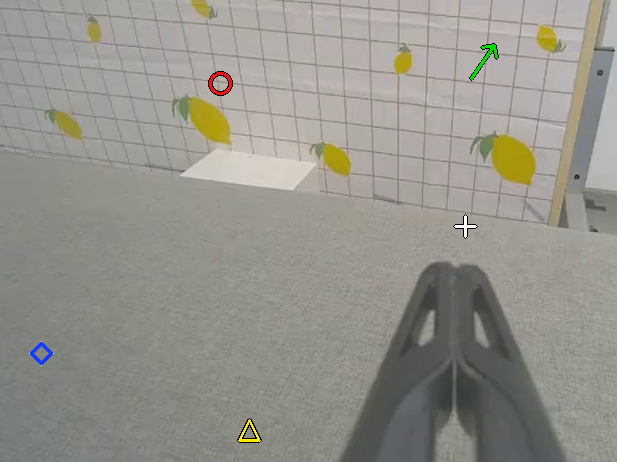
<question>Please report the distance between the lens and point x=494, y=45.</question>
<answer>around 79.2 cm</answer>
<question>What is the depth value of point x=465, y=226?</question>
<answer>around 42.5 cm</answer>
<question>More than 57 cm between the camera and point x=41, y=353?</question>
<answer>no</answer>
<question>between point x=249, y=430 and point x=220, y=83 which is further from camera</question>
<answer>point x=220, y=83</answer>
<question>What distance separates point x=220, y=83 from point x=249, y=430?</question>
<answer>around 85.9 cm</answer>
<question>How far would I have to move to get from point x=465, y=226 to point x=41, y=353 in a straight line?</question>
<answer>around 30.0 cm</answer>
